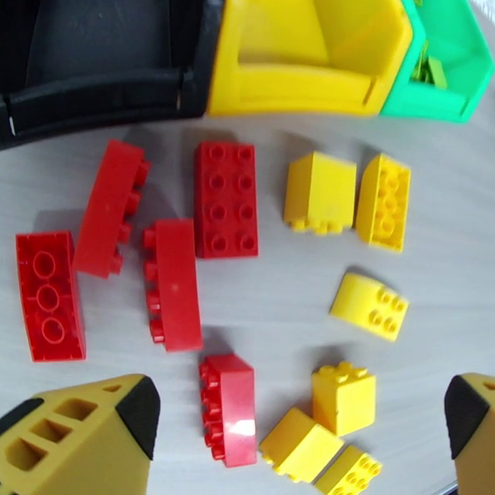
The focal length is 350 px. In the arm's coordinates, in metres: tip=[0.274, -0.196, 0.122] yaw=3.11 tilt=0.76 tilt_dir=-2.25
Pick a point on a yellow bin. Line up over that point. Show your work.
Yellow bin: at (297, 80)
Spot straight below the gripper: (209, 348)
Offset right in the picture: about 0.038 m
Offset up in the picture: about 0.144 m
Picture right, in the arm's axes = (cos(yaw), sin(yaw)) = (cos(3.11), sin(3.11)) = (-1.000, 0.032)
Picture up, in the arm's axes = (-sin(yaw), cos(yaw)) = (-0.032, -1.000)
Move = offset right * picture right + offset up * picture up = 0.038 * (-1.000, 0.032) + 0.144 * (-0.032, -1.000) = (-0.043, -0.143) m
New position = tip + move = (0.274, -0.196) + (-0.043, -0.143) = (0.231, -0.339) m
Length of the move = sqrt((-0.043)^2 + (-0.143)^2) = 0.149 m
Already lined up (within 0.02 m)? 0.149 >= 0.02, so no
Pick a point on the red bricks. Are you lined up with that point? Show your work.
Red bricks: at (226, 200)
Spot straight below the gripper: (209, 348)
Offset right in the picture: about 0.012 m
Offset up in the picture: about 0.077 m
Picture right, in the arm's axes = (cos(yaw), sin(yaw)) = (cos(3.11), sin(3.11)) = (-1.000, 0.032)
Picture up, in the arm's axes = (-sin(yaw), cos(yaw)) = (-0.032, -1.000)
Move = offset right * picture right + offset up * picture up = 0.012 * (-1.000, 0.032) + 0.077 * (-0.032, -1.000) = (-0.014, -0.077) m
New position = tip + move = (0.274, -0.196) + (-0.014, -0.077) = (0.260, -0.273) m
Length of the move = sqrt((-0.014)^2 + (-0.077)^2) = 0.078 m
Lined up (within 0.02 m)? 0.078 >= 0.02, so no
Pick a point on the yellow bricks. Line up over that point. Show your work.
Yellow bricks: at (320, 192)
Spot straight below the gripper: (209, 348)
Offset right in the picture: about 0.063 m
Offset up in the picture: about 0.085 m
Picture right, in the arm's axes = (cos(yaw), sin(yaw)) = (cos(3.11), sin(3.11)) = (-1.000, 0.032)
Picture up, in the arm's axes = (-sin(yaw), cos(yaw)) = (-0.032, -1.000)
Move = offset right * picture right + offset up * picture up = 0.063 * (-1.000, 0.032) + 0.085 * (-0.032, -1.000) = (-0.066, -0.083) m
New position = tip + move = (0.274, -0.196) + (-0.066, -0.083) = (0.208, -0.279) m
Length of the move = sqrt((-0.066)^2 + (-0.083)^2) = 0.106 m
Already lined up (within 0.02 m)? 0.106 >= 0.02, so no
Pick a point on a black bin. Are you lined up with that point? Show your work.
Black bin: at (90, 101)
Spot straight below the gripper: (209, 348)
Offset right in the picture: about -0.069 m
Offset up in the picture: about 0.116 m
Picture right, in the arm's axes = (cos(yaw), sin(yaw)) = (cos(3.11), sin(3.11)) = (-1.000, 0.032)
Picture up, in the arm's axes = (-sin(yaw), cos(yaw)) = (-0.032, -1.000)
Move = offset right * picture right + offset up * picture up = -0.069 * (-1.000, 0.032) + 0.116 * (-0.032, -1.000) = (0.065, -0.118) m
New position = tip + move = (0.274, -0.196) + (0.065, -0.118) = (0.339, -0.314) m
Length of the move = sqrt(0.065^2 + (-0.118)^2) = 0.135 m
Lined up (within 0.02 m)? 0.135 >= 0.02, so no
